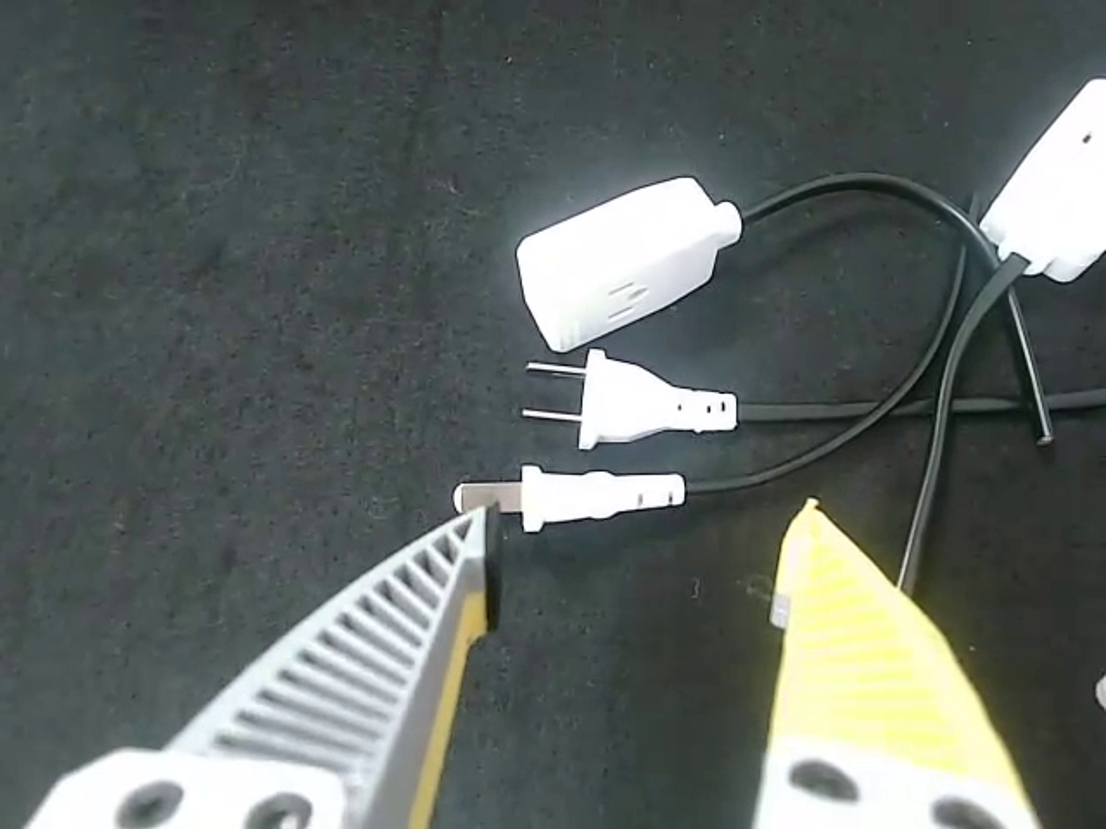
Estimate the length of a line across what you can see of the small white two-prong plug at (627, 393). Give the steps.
Physical size ~ 2.0 cm
Edges: (623, 361), (634, 439)
Size in the image = sqrt((634 - 623)**2 + (439 - 361)**2) = 79 px
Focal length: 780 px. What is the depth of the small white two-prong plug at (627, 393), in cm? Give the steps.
Distance = focal length * physical size / size in the image = 780 * 2.0 / 79 = 19.7 cm
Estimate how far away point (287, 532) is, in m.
0.20
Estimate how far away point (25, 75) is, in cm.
26.0
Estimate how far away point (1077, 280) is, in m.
0.21
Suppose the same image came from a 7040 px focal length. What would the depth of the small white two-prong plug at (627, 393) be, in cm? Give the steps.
Distance = focal length * physical size / size in the image = 7040 * 2.0 / 79 = 178.2 cm
